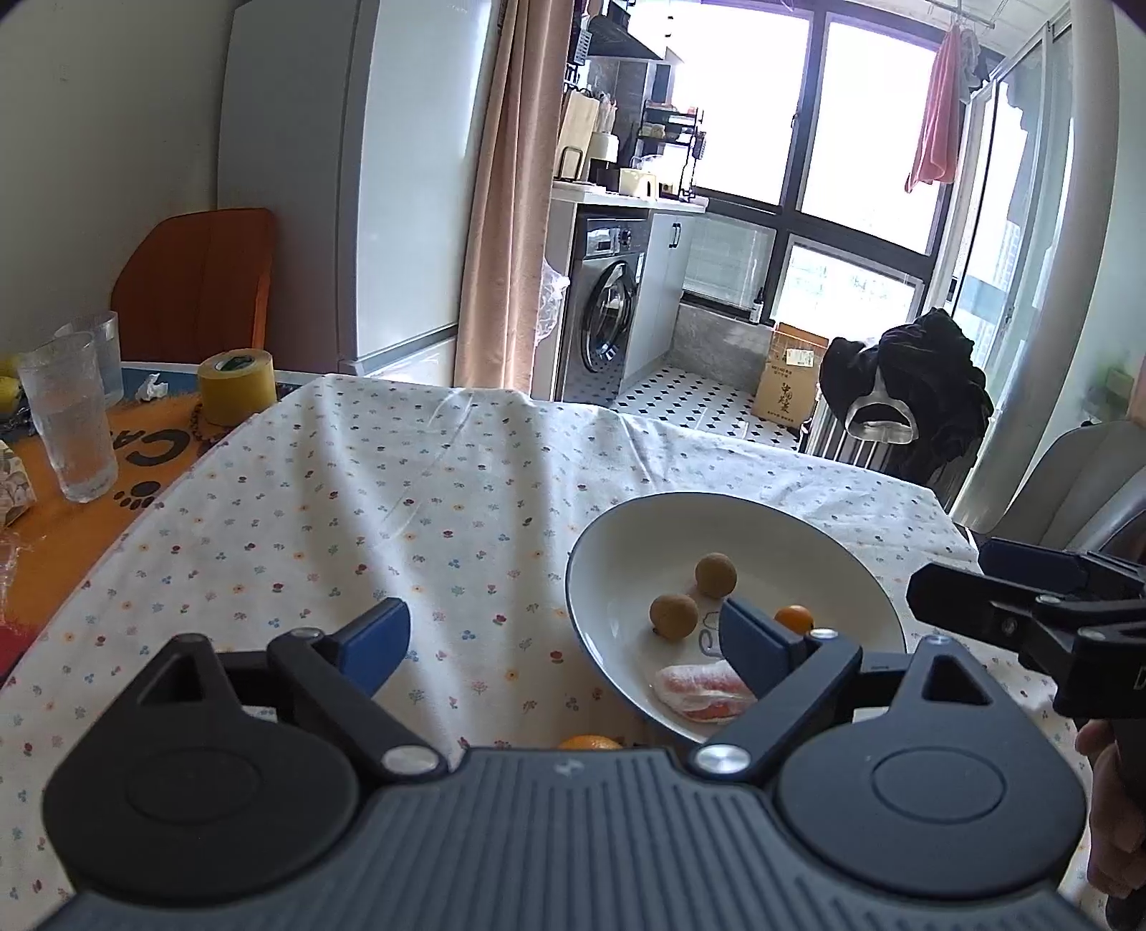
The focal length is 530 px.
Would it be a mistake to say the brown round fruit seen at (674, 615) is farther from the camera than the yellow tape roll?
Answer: yes
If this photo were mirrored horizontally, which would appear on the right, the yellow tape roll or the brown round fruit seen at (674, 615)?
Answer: the yellow tape roll
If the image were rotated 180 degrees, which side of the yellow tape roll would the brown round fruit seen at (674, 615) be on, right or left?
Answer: left
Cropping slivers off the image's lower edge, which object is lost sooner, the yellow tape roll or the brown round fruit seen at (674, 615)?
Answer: the brown round fruit
